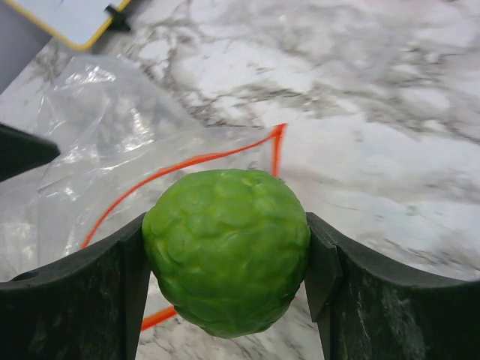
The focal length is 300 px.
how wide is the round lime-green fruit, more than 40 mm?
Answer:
yes
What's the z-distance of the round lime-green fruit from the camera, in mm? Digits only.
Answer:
98
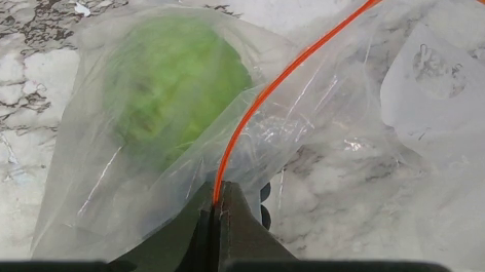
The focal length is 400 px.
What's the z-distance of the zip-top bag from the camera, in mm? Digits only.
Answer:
292
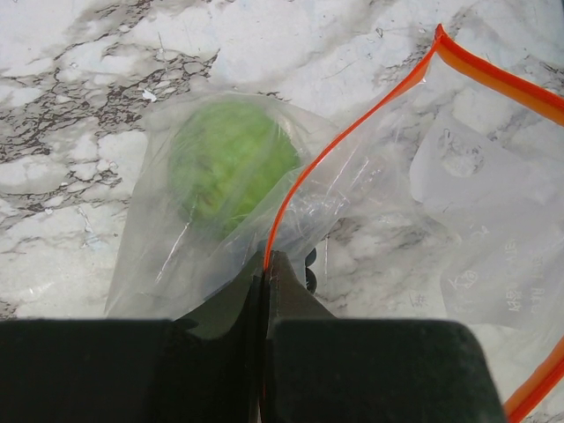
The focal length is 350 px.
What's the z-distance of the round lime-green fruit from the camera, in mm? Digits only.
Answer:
210
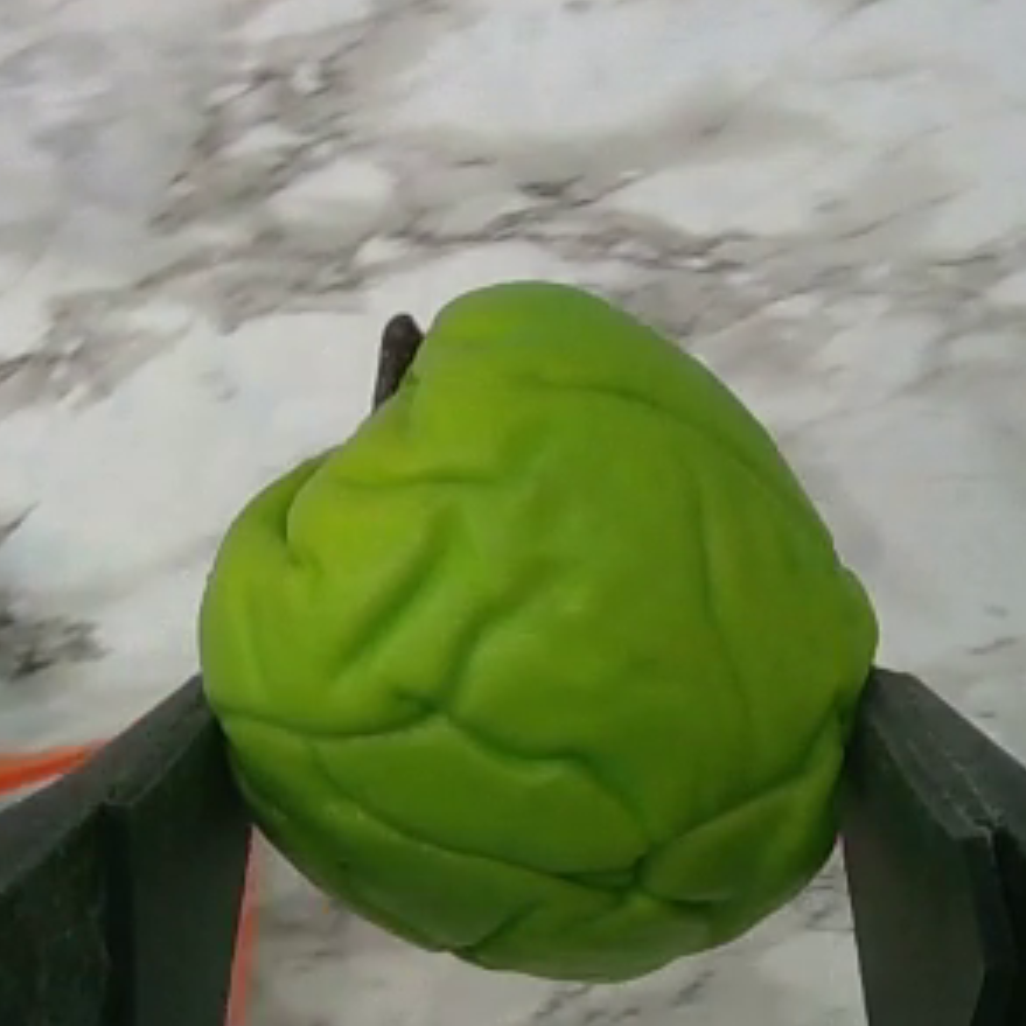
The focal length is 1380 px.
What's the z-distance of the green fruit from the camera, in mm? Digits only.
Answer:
117
